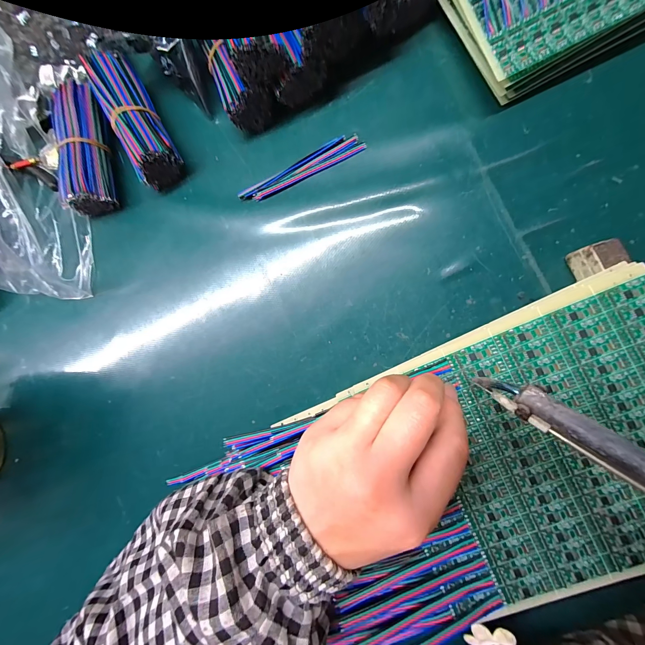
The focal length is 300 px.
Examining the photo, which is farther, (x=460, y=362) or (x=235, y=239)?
(x=235, y=239)

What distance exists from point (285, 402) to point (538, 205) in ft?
0.826

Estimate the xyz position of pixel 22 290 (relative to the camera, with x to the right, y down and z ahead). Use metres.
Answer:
(-0.277, -0.030, 0.274)

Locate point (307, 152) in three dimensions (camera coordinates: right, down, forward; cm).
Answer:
(-1.2, -14.4, 25.0)

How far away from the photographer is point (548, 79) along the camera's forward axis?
0.221 meters

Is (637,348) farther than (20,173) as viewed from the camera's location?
No

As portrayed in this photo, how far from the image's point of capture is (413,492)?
0.433 ft

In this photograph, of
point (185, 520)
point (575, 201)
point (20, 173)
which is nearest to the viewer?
point (185, 520)

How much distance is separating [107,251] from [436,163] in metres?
0.301

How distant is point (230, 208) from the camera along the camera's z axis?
10.22 inches

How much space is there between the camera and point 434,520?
13.0cm

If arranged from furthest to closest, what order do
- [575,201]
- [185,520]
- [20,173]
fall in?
1. [20,173]
2. [575,201]
3. [185,520]

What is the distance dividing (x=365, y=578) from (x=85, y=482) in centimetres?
26.1

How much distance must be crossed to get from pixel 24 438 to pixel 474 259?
43.7 cm

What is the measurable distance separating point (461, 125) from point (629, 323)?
18.3 cm

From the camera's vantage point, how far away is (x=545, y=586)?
183 mm

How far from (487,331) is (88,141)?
0.351 meters

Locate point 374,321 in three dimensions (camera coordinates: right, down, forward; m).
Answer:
(0.042, -0.001, 0.239)

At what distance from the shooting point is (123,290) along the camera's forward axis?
0.275 metres

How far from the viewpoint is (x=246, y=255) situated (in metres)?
0.257

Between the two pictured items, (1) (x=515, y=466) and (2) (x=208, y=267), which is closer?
(1) (x=515, y=466)

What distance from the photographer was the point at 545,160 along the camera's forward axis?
0.741 feet

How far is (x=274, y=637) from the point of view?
0.143 metres
